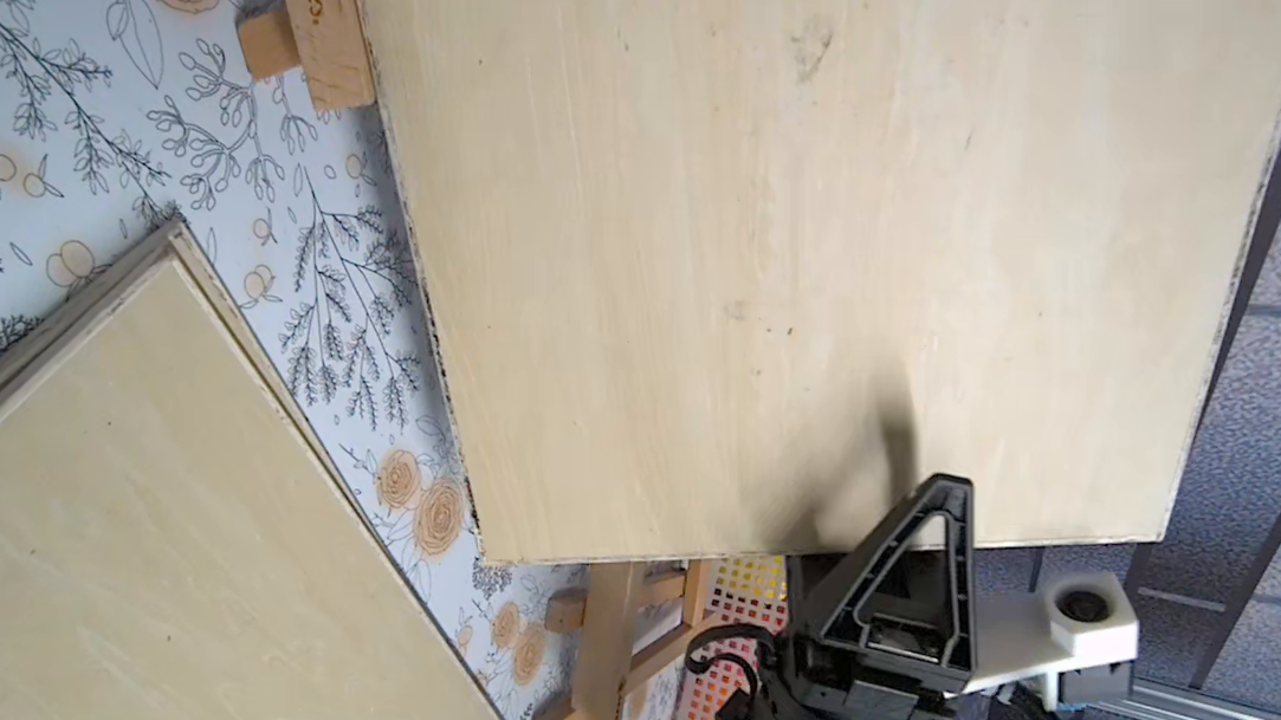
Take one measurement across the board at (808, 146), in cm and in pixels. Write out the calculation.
Actual span ≈ 28.4 cm
Edges: (393, 146), (1273, 146)
Span in pixels = 1273 − 393 = 880 px
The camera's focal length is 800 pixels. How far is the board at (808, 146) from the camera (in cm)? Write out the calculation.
Depth = focal length × actual span / span in pixels = 800 × 28.4 / 880 = 25.8 cm
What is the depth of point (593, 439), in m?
0.333
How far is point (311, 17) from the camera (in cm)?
25.7
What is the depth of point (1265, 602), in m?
0.735
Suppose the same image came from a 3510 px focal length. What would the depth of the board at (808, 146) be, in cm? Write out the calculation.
Depth = focal length × actual span / span in pixels = 3510 × 28.4 / 880 = 113.3 cm
